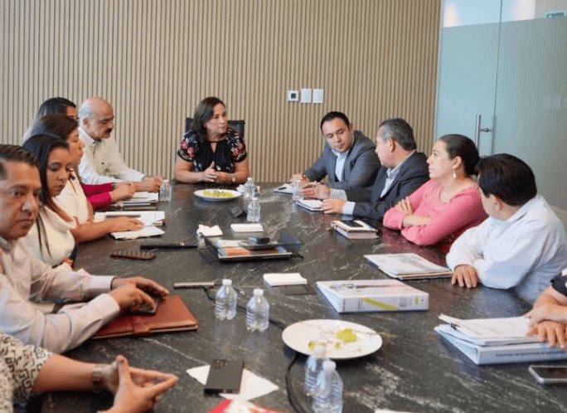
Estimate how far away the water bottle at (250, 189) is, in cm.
429.3
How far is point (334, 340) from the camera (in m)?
1.729
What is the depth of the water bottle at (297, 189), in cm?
424.6
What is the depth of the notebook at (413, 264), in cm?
250.0
